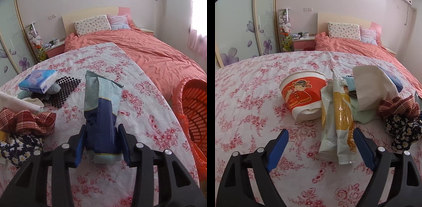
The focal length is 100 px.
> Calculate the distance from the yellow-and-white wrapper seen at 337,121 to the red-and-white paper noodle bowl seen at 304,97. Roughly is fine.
approximately 6 centimetres
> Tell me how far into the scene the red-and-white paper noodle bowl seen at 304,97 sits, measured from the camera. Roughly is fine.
approximately 15 centimetres
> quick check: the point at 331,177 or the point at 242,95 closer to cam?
the point at 331,177
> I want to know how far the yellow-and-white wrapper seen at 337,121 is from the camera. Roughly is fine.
approximately 12 centimetres
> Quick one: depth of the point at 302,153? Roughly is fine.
approximately 12 centimetres
